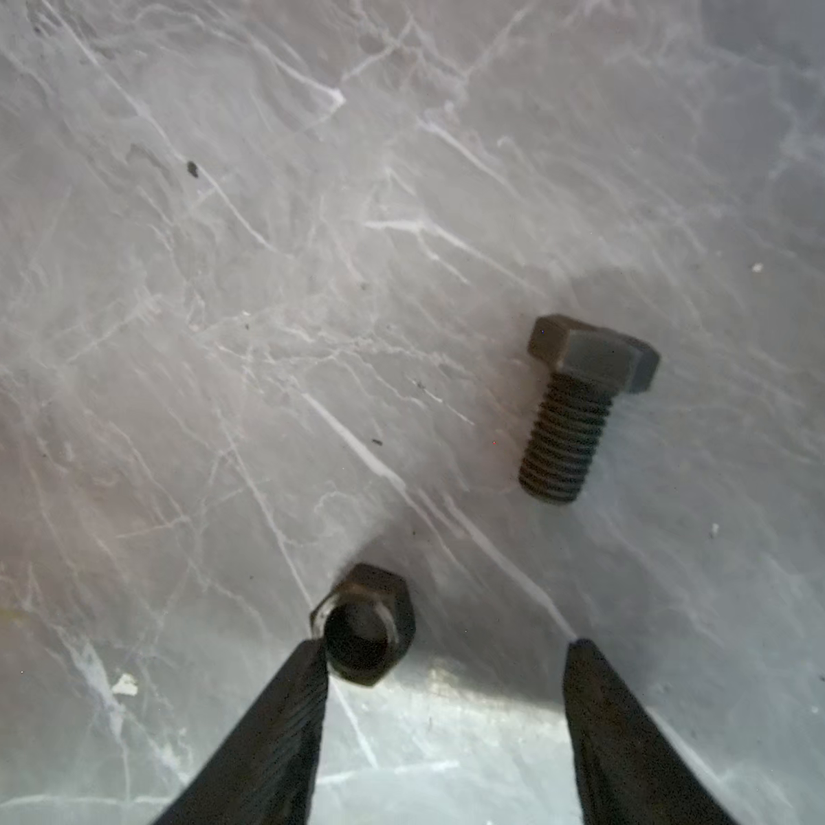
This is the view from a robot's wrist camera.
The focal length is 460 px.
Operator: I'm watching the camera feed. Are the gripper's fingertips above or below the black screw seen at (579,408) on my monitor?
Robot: Below.
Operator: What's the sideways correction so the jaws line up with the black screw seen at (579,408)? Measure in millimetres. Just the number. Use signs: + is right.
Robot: +26
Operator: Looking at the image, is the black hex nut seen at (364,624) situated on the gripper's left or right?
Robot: left
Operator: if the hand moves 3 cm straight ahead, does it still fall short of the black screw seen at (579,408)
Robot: No.
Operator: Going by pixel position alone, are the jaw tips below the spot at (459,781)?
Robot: No.
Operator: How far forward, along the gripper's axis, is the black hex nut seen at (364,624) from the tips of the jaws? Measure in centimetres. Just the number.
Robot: 1.3
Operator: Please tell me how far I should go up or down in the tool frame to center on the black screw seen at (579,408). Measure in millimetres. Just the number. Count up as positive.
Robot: +47
